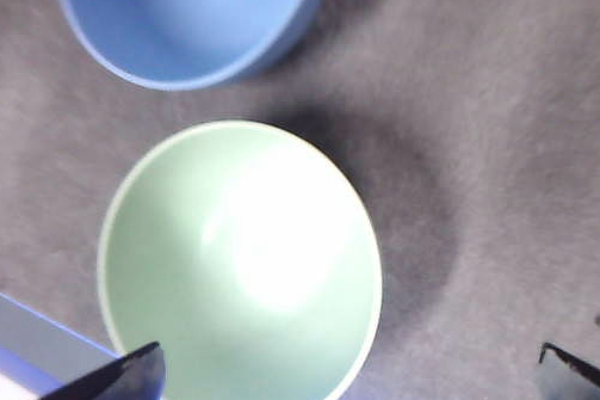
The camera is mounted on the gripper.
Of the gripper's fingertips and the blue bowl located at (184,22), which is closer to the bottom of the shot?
The gripper's fingertips
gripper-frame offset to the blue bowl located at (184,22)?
Left: 0.090m, then up: 0.083m, then forward: 0.197m
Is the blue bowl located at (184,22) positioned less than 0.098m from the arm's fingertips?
Nope
